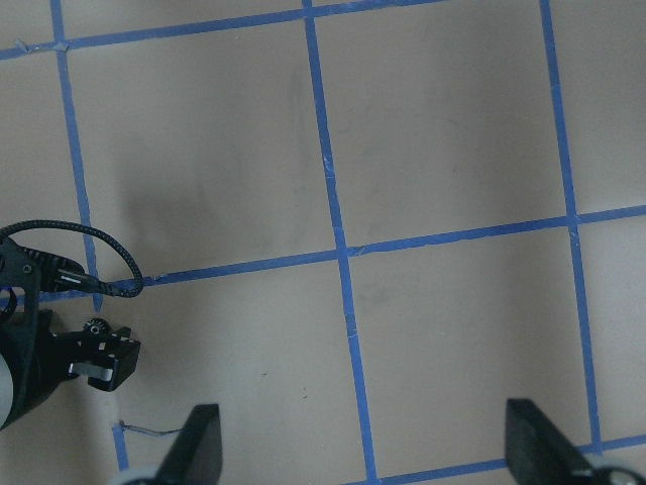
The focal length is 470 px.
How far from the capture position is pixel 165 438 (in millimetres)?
474

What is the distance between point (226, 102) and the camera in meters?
0.462

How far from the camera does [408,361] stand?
47.9cm

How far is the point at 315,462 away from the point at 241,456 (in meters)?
0.075

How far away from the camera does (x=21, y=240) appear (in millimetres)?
461

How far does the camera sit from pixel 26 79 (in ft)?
1.492

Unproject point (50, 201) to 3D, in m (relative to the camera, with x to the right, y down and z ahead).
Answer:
(-0.269, -0.040, 0.460)

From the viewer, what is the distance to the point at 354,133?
0.468 metres

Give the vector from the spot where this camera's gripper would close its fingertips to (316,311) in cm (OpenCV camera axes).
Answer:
(-2.1, 1.2, 31.4)

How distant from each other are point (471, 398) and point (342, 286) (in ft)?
0.581

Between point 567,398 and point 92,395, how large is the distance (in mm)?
486

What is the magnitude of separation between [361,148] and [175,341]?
0.269 metres

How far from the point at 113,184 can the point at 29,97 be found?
4.58 inches

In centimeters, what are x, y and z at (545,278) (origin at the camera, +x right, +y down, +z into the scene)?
(22.6, 3.7, 48.1)

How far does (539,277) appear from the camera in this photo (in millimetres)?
481

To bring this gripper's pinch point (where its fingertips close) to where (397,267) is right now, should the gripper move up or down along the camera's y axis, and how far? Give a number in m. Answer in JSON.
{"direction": "up", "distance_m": 0.033}

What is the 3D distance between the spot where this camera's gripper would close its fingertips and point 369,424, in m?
0.347

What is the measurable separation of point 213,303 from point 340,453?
0.201m

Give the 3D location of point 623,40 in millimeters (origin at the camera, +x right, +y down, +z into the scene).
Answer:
(303, -205, 474)

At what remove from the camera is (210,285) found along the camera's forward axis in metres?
0.469

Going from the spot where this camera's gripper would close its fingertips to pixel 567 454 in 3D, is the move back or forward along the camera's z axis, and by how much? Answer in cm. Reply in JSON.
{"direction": "back", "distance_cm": 4.9}

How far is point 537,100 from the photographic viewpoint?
473 millimetres
